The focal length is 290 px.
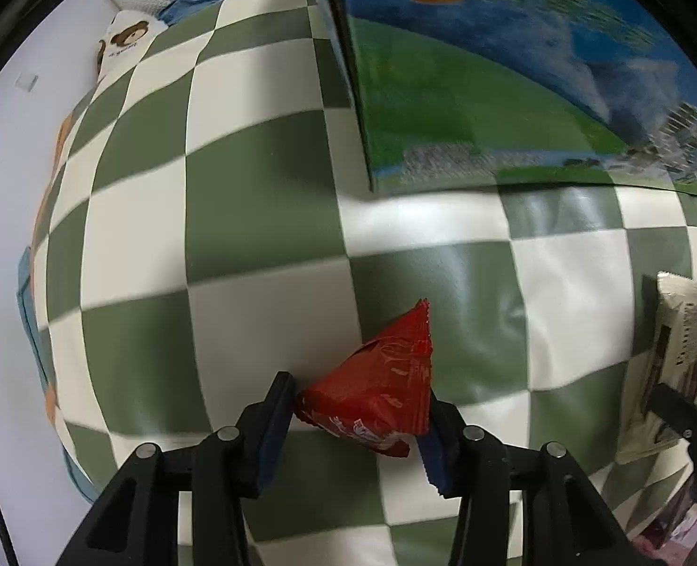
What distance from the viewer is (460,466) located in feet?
0.213

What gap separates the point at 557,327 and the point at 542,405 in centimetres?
3.8

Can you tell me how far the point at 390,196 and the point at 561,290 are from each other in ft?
0.305

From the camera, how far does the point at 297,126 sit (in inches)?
4.68

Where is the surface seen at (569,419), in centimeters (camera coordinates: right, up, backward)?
(11.2, -6.6, -10.2)

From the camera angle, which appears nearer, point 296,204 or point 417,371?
point 417,371

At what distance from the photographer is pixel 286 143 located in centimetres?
11.8

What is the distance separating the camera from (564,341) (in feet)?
0.359

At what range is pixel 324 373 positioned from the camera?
11.1 centimetres

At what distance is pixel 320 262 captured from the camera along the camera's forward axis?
11.5cm

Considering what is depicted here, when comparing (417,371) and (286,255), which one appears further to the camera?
(286,255)

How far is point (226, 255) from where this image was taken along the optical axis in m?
0.115

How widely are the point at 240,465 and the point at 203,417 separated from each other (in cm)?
5.7

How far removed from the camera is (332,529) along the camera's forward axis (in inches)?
3.97

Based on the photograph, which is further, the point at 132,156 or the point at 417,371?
the point at 132,156

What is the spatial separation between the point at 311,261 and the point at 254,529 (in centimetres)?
13.8

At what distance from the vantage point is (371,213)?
0.384ft

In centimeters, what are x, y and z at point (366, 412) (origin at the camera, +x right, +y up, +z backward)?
(0.5, -3.8, -7.9)

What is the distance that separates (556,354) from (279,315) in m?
0.129

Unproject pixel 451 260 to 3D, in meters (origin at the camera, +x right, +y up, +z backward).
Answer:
(0.043, 0.010, -0.114)

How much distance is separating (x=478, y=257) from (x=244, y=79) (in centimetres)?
14.9
